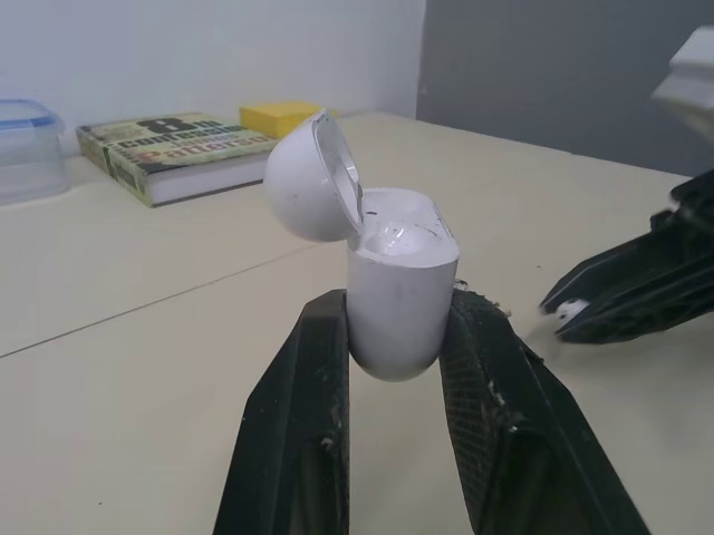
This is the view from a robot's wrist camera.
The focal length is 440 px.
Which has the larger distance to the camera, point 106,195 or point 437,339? point 106,195
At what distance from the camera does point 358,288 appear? approx. 7.9 cm
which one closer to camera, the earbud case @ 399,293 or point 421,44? the earbud case @ 399,293
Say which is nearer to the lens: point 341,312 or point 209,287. point 341,312
